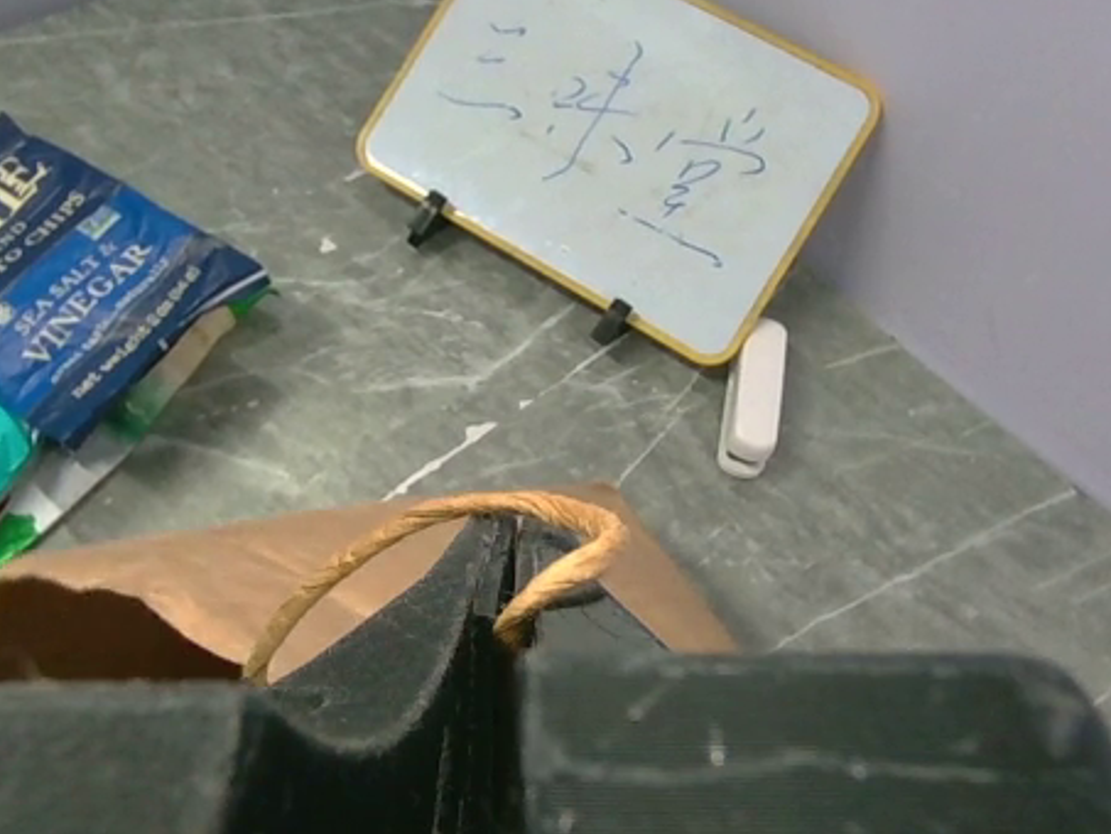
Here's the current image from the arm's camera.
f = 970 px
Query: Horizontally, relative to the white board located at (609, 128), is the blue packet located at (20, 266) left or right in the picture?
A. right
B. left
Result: B
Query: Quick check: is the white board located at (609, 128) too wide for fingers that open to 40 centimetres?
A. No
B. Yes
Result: A
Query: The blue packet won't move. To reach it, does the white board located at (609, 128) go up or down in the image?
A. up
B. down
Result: B
